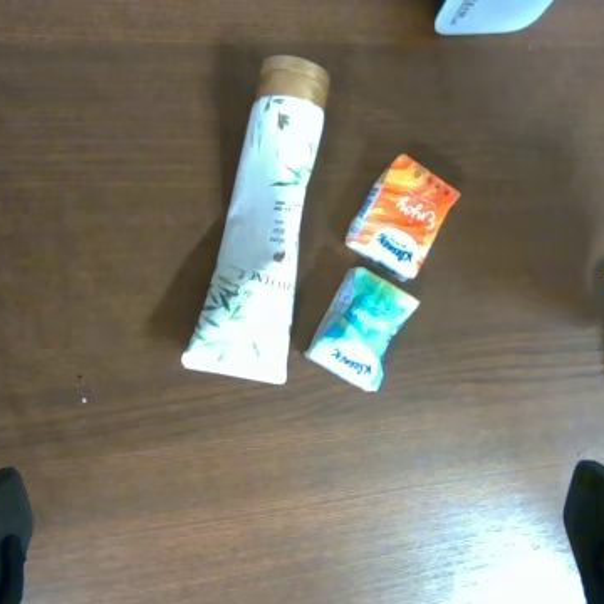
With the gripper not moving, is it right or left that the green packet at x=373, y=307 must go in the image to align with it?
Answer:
left
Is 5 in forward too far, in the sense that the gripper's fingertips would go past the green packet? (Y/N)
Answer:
N
